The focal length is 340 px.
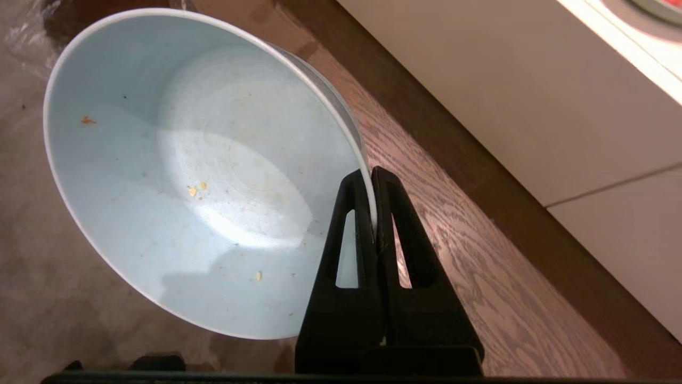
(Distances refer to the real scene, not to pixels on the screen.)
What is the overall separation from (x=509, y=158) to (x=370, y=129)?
0.963 feet

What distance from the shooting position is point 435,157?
2.413ft

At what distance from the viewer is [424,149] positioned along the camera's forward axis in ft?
2.426

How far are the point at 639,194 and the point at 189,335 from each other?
75.0 centimetres

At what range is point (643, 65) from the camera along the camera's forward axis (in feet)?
1.050

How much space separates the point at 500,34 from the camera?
0.422 m

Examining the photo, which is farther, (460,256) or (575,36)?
(460,256)

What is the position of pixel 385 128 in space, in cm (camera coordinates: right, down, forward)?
(9.3, -14.2, 75.2)

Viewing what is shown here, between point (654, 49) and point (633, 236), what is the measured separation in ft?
0.881

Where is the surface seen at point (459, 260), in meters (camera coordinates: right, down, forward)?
(0.235, 0.134, 0.691)

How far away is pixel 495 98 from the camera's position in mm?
507

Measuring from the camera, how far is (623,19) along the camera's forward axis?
330 millimetres

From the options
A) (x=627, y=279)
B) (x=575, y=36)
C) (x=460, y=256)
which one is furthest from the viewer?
(x=460, y=256)

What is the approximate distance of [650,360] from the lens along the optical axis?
2.115ft

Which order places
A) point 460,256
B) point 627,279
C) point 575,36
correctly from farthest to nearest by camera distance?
point 460,256, point 627,279, point 575,36

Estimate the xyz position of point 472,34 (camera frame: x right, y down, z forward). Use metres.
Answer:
(0.174, -0.215, 0.460)

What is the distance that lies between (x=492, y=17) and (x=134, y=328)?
797 millimetres

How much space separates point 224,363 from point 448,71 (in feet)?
2.162

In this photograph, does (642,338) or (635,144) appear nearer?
(635,144)

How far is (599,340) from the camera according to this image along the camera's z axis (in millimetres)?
654

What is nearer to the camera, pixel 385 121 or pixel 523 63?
pixel 523 63

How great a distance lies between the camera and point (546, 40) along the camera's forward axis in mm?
378

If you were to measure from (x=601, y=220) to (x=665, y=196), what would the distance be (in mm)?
117
